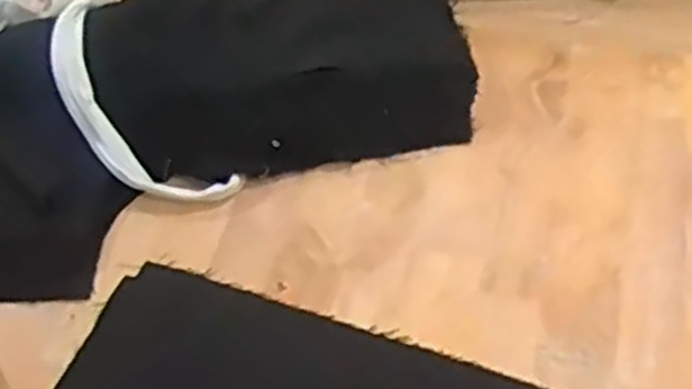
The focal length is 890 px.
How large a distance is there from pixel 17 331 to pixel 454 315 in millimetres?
320

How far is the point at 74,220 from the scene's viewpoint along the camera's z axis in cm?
69.2

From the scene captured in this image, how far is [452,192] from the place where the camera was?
71.1 cm

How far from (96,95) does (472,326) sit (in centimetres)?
35.5

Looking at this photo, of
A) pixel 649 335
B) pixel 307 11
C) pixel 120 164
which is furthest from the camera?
pixel 307 11

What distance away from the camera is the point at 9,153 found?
2.400ft

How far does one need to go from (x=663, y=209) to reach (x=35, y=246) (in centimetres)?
48.7

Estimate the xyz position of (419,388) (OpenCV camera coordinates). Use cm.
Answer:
(4.9, 13.0, 59.3)

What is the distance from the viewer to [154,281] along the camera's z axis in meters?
0.67

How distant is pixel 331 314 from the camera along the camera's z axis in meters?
0.64

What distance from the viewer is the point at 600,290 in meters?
0.65

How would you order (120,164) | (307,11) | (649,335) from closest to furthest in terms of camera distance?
(649,335)
(120,164)
(307,11)

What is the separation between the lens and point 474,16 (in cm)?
83.5

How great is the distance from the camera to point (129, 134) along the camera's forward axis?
2.363ft

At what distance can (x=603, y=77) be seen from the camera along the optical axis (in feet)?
2.63

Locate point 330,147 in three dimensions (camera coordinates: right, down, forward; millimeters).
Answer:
(-13, -38, 731)

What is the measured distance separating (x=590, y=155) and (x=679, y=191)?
0.249 ft

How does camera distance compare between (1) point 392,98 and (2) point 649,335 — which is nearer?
(2) point 649,335

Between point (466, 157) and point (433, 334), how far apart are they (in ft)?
0.58

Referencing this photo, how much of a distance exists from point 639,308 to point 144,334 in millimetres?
355

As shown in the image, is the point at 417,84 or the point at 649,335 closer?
the point at 649,335

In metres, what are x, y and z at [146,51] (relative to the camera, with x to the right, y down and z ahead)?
(-0.167, -0.120, 0.746)

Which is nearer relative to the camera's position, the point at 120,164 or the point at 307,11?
the point at 120,164
